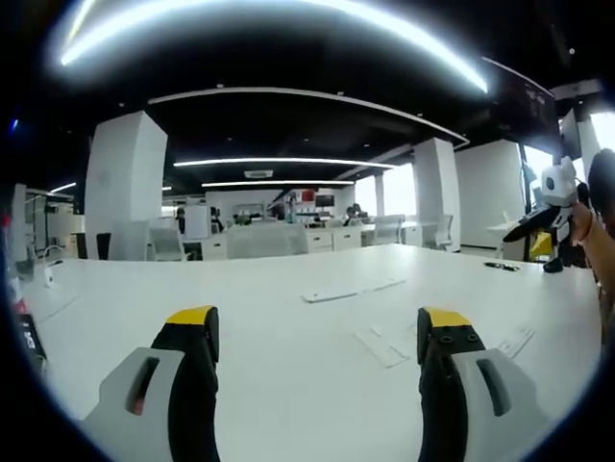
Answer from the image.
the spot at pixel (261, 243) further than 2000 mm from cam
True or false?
False

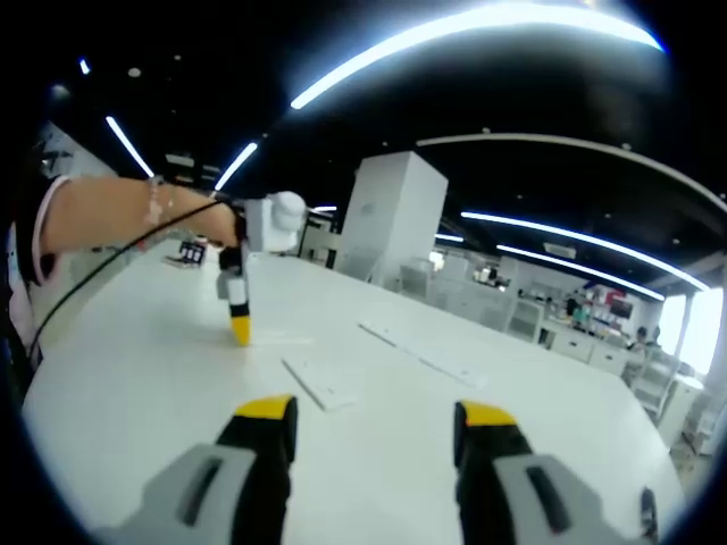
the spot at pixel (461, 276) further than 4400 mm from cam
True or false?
False

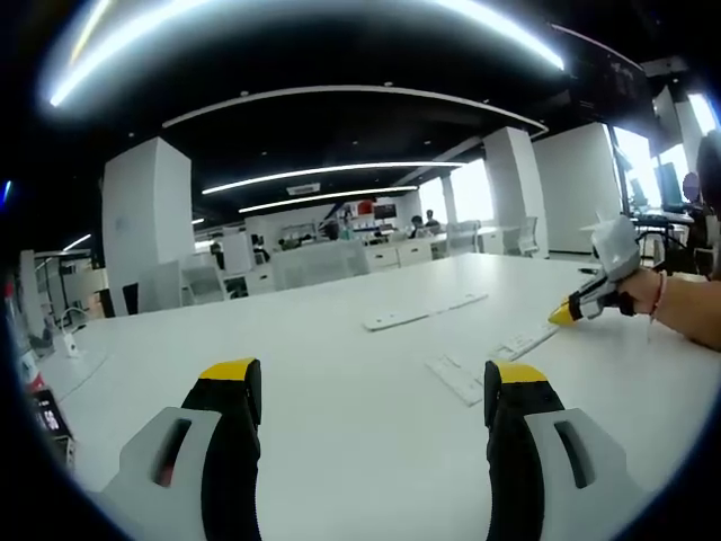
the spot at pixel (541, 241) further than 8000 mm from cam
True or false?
False

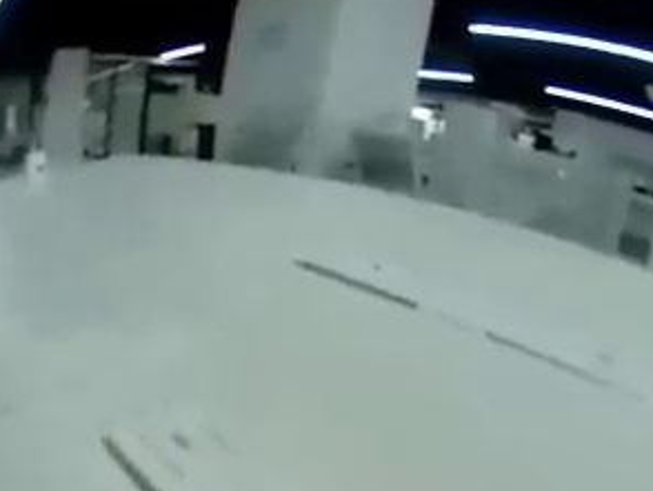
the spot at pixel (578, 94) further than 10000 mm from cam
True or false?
False

